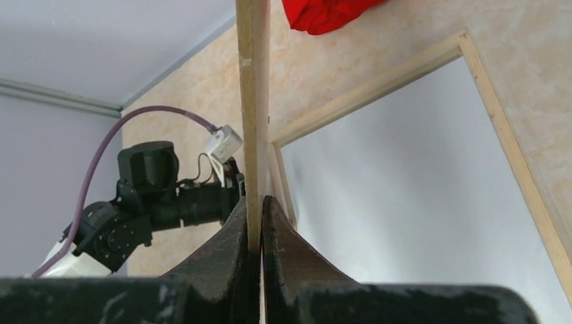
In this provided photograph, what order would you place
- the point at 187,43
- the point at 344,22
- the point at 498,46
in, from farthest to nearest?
the point at 187,43, the point at 344,22, the point at 498,46

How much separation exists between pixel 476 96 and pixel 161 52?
0.671 meters

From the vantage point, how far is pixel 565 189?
1.275 feet

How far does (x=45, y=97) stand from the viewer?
0.908 meters

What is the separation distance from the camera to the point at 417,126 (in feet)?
1.610

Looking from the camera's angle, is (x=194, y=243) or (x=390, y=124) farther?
(x=194, y=243)

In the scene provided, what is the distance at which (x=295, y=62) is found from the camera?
0.634 metres

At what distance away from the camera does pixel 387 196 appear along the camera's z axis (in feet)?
1.666

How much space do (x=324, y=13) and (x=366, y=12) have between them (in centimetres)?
6.2

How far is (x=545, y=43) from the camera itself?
0.410m

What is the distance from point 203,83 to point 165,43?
0.454 ft

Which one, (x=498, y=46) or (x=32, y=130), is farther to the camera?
(x=32, y=130)

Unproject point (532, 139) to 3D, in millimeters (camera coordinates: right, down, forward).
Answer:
(260, -24, 410)

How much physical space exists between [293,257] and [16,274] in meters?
0.918

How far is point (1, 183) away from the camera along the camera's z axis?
0.801 metres

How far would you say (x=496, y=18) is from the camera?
1.457 feet

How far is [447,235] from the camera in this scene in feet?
1.493

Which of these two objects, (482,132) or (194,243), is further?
(194,243)

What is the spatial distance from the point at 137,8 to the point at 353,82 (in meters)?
0.449

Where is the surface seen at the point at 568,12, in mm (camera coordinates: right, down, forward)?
(293, -155, 401)

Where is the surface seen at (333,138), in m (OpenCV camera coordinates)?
(0.070, -0.035, 0.571)

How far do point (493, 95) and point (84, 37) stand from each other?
75.0 centimetres

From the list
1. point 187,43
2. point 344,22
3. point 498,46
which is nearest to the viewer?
point 498,46
